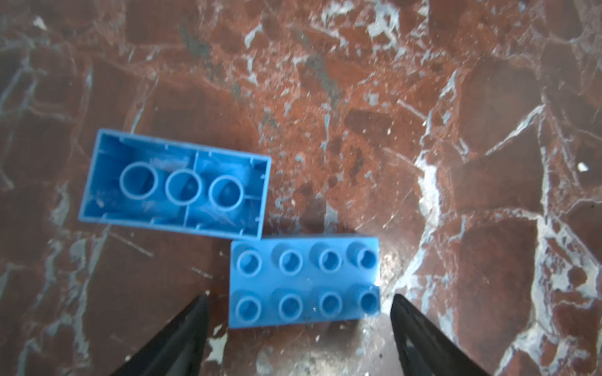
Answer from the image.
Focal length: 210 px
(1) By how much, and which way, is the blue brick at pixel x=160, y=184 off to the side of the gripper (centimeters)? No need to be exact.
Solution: 5 centimeters to the left.
